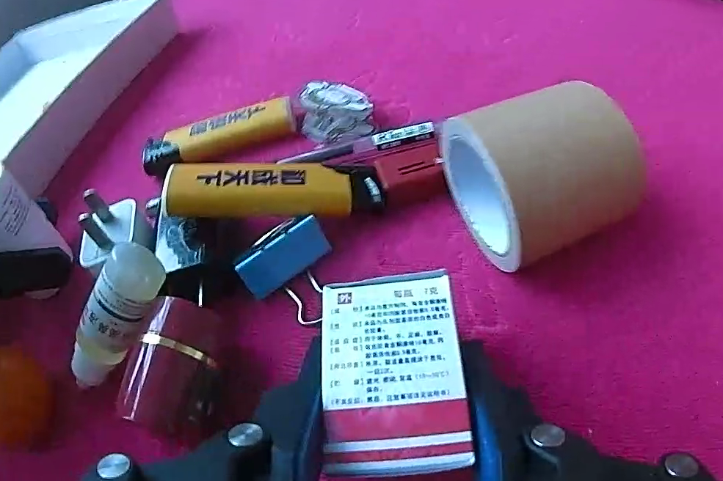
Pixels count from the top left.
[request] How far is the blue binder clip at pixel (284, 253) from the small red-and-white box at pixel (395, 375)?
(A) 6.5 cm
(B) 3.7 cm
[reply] A
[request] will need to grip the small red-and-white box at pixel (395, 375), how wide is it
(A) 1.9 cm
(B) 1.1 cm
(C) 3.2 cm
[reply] C
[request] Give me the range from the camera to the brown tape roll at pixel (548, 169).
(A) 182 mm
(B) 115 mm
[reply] B
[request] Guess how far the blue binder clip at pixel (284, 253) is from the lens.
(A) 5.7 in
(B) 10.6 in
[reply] A
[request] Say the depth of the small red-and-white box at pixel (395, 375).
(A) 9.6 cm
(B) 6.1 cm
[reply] A
